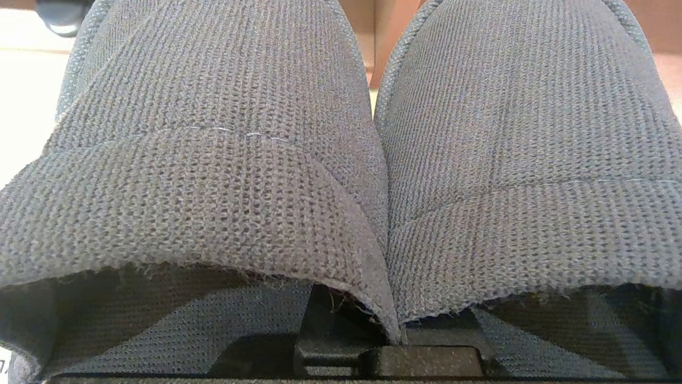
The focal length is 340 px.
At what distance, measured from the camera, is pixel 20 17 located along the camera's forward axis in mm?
605

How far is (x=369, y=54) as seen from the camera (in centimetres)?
61.3

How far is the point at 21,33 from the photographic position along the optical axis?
1.971 feet
